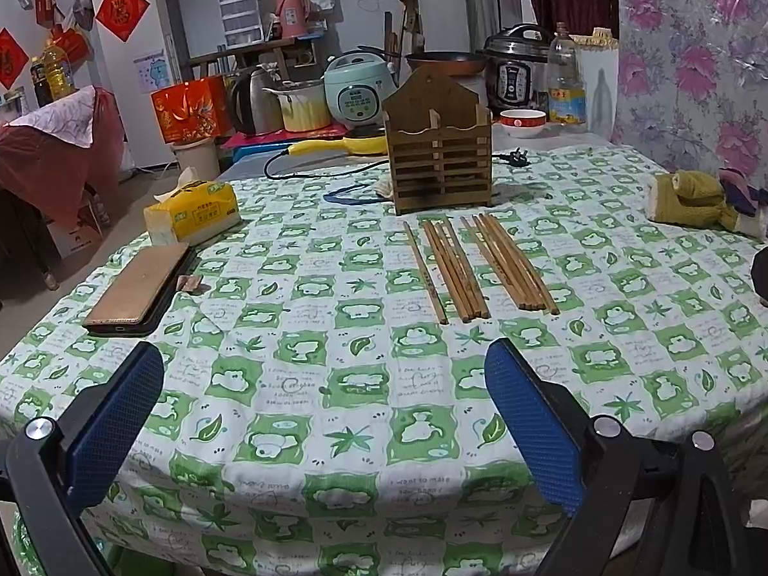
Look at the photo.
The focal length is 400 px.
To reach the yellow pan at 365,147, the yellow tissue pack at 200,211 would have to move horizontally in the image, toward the right.
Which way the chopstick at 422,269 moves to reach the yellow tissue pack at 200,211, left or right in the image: left.
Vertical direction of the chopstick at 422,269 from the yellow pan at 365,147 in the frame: down
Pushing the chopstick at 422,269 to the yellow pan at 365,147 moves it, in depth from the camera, farther
